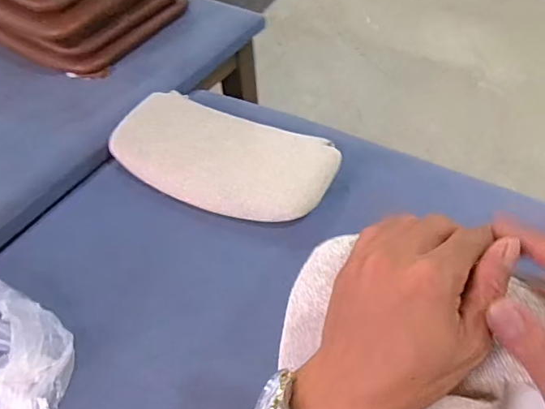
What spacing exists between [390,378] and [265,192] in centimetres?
63.2

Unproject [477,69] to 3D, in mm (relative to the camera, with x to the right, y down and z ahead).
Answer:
(1042, -685, 2375)

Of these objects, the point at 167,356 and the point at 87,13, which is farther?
the point at 87,13

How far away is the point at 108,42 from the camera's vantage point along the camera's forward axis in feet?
3.834

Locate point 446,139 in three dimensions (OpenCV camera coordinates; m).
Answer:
(0.779, -0.291, 2.086)

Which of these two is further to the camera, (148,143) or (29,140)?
(29,140)

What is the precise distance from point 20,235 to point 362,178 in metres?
0.652

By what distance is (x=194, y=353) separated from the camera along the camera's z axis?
2.293 ft

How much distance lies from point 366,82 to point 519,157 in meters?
0.837

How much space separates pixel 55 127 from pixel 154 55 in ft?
1.036

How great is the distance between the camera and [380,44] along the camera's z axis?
2600 millimetres

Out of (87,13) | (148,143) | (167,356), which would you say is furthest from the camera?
(87,13)

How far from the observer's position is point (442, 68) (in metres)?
2.429

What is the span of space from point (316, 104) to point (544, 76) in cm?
110.2

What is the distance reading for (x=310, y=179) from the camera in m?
0.849

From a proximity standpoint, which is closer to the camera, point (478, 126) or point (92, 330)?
point (92, 330)

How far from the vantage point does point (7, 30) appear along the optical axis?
1.153 meters

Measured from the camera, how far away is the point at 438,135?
2.111m

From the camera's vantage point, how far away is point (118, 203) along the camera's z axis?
35.19 inches

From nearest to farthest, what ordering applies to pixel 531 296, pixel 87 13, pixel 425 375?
pixel 425 375 < pixel 531 296 < pixel 87 13

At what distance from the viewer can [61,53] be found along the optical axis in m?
1.082

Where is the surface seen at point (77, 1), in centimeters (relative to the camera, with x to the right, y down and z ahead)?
(-42.8, -44.7, 106.0)

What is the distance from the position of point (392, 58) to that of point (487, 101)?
1.852 feet
